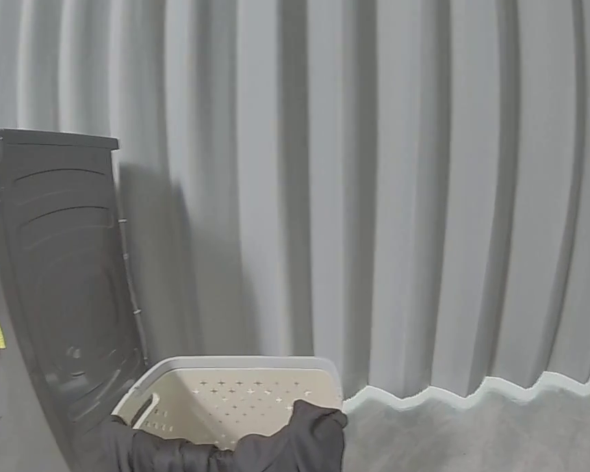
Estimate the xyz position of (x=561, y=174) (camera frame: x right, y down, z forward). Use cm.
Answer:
(74.9, -20.8, 85.7)

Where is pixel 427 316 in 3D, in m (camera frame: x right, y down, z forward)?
(0.396, 0.235, 0.997)

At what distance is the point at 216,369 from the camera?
0.706m

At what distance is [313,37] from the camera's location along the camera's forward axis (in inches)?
37.18

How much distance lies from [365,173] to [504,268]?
517 millimetres

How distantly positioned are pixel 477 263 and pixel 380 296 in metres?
0.302

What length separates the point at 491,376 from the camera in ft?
3.420

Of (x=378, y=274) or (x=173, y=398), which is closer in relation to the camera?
(x=173, y=398)

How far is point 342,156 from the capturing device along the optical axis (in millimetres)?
939

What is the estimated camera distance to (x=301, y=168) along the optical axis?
1.007 metres

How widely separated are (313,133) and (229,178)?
0.273m

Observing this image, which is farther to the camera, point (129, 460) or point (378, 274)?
point (378, 274)

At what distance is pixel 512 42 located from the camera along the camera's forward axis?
2.827 feet

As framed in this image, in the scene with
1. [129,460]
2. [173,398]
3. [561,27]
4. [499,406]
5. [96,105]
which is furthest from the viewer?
[96,105]

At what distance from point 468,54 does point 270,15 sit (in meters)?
0.540

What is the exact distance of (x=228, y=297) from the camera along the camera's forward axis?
3.581ft

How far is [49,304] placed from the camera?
0.646m

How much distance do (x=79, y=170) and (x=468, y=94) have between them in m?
0.989

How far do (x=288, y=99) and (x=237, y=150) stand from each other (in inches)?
8.55

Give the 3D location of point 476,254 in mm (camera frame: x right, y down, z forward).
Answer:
(515, 41, 933)

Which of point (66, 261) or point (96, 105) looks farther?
point (96, 105)

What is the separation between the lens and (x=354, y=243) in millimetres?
987

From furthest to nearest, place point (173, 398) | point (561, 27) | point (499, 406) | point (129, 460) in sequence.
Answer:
point (499, 406), point (561, 27), point (173, 398), point (129, 460)
